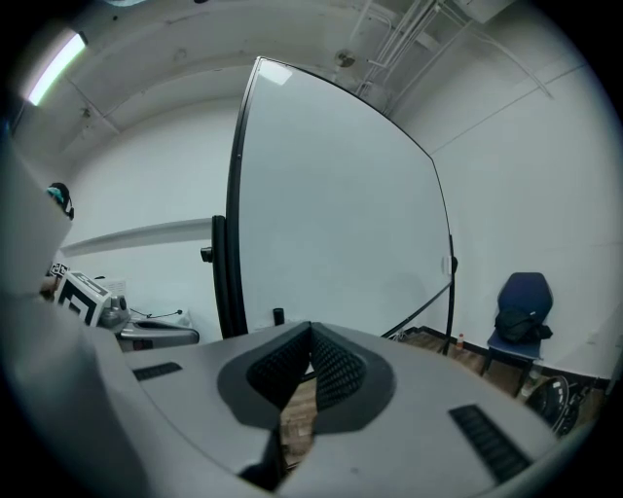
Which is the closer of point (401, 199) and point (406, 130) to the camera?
point (401, 199)

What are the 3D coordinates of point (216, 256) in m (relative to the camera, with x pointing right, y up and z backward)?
(-0.148, -0.011, -0.199)

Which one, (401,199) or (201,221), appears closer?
(401,199)

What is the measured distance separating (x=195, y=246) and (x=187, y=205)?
0.38 m

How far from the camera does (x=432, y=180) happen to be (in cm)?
89.4

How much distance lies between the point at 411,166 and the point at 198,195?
165.0cm

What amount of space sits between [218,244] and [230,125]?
176.7cm

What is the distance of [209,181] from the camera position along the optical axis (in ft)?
3.62

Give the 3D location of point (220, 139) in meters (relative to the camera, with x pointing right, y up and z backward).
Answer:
(-0.939, 1.105, -1.126)

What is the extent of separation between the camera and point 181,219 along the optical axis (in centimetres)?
103.0

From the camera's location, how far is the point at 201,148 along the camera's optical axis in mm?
1081

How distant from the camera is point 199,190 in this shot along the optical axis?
1078 mm

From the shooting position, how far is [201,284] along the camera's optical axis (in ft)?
3.56

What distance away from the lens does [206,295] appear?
1.09 m

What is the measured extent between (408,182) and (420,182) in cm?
19.6

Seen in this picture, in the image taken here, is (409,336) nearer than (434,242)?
No

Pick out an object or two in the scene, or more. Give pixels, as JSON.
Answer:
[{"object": "whiteboard", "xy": [331, 213]}]

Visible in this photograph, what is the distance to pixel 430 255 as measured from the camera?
2.298 ft
